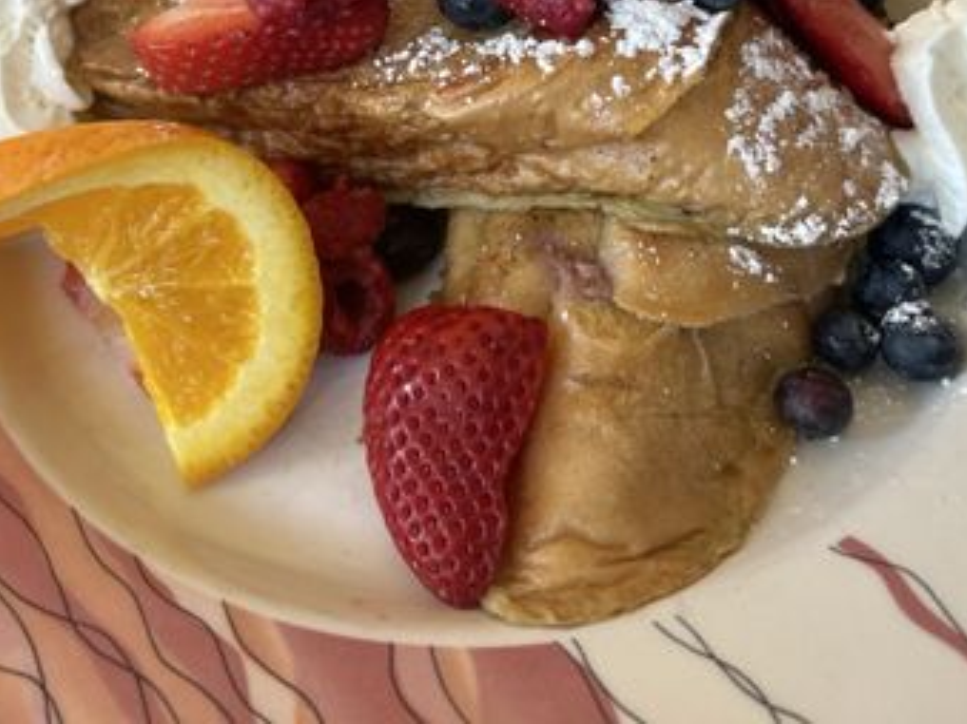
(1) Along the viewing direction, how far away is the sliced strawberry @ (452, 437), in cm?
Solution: Roughly 35.4 cm.
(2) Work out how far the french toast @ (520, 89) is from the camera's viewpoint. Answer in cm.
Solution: About 38.2 cm.
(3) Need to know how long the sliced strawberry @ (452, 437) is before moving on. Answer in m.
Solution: Approximately 0.044 m.
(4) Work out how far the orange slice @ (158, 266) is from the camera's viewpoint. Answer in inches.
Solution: Estimated at 14.8 in.
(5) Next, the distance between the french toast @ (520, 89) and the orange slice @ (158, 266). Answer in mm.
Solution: Straight line: 65 mm.
